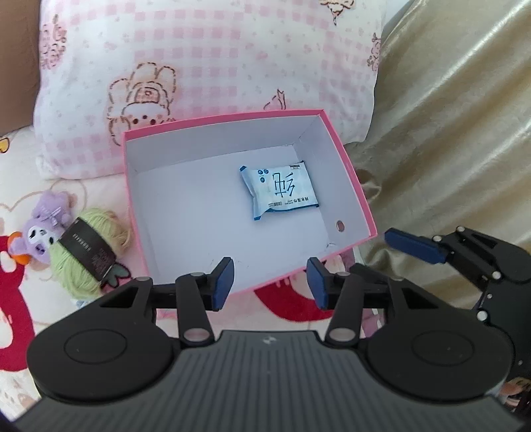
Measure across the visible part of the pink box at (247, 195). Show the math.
True span ≈ 24.1 cm
Opposite edges: (231, 114), (266, 283)
Span in pixels = √((266 - 231)² + (283 - 114)²) = 173 px
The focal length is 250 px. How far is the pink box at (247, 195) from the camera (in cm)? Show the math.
Distance = focal length · true span / span in pixels = 250 · 24.1 / 173 = 34.8 cm
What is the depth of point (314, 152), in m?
0.40
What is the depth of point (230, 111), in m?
0.35
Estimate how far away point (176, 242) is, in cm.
32.6
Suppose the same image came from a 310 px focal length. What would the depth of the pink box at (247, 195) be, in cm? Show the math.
Distance = focal length · true span / span in pixels = 310 · 24.1 / 173 = 43.2 cm
